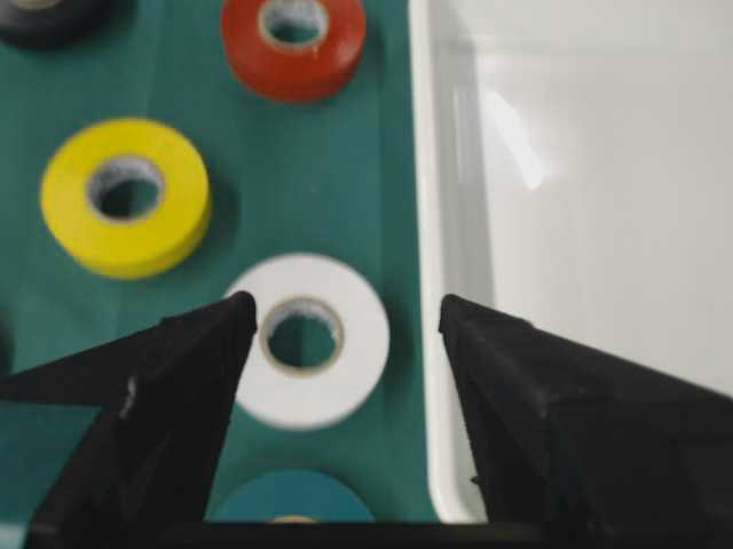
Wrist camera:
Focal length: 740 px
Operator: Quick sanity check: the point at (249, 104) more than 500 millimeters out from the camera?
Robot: no
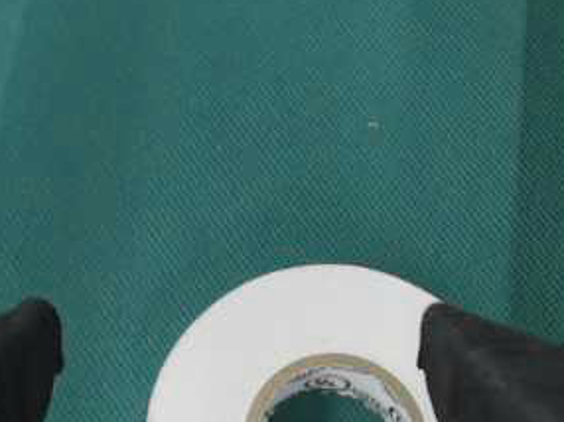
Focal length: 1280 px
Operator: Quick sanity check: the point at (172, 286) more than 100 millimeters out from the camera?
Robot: yes
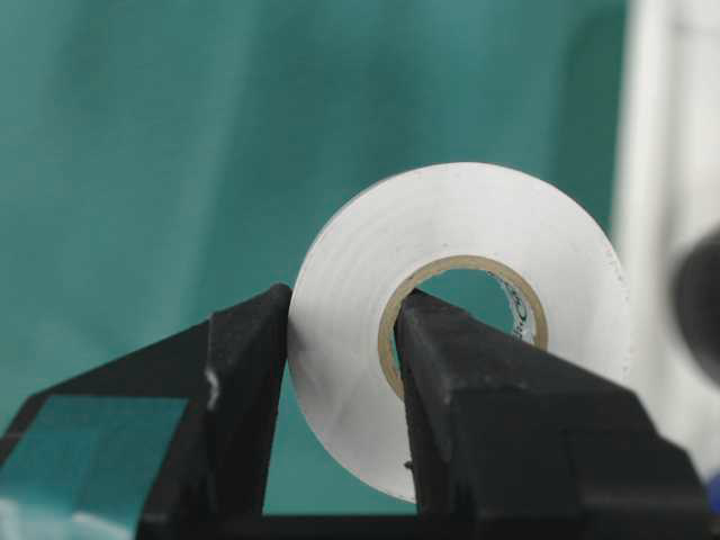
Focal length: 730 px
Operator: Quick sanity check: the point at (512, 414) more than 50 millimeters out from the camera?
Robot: yes
